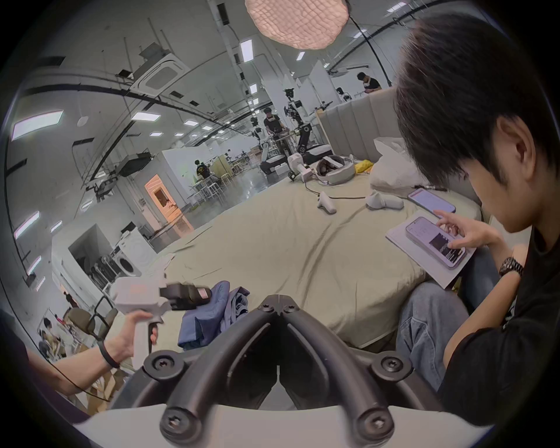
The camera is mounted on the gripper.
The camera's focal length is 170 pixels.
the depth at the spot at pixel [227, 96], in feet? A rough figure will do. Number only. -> 21
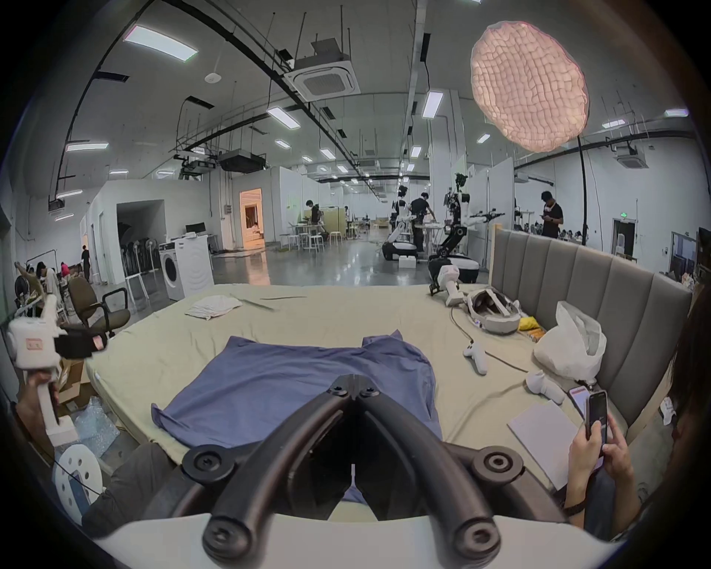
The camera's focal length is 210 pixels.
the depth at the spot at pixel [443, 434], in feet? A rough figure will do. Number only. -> 1
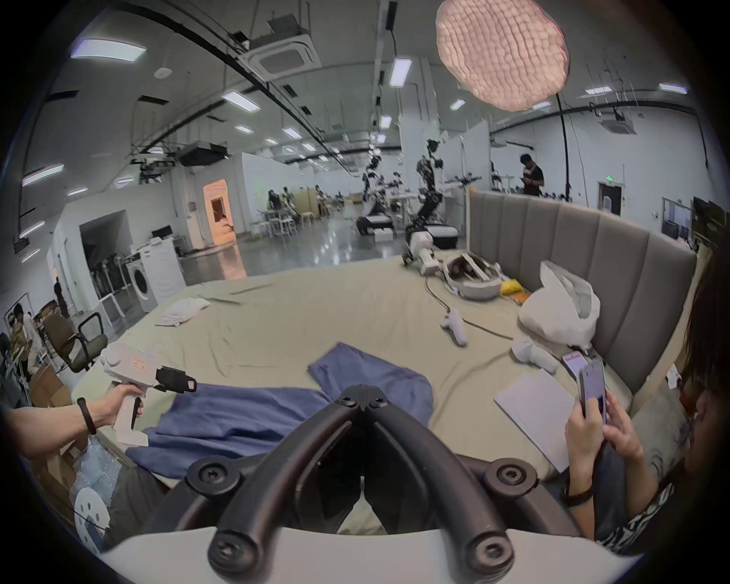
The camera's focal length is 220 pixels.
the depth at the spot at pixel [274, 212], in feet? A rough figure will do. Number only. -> 21
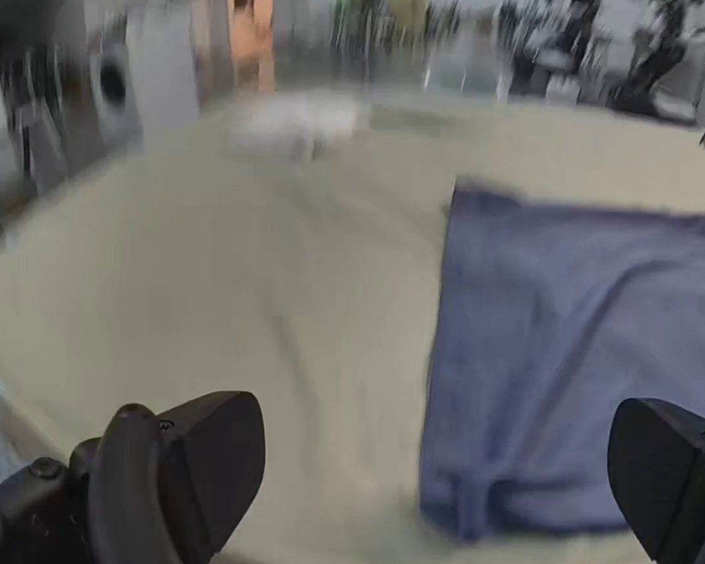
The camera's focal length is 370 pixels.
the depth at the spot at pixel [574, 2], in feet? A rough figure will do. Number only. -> 8
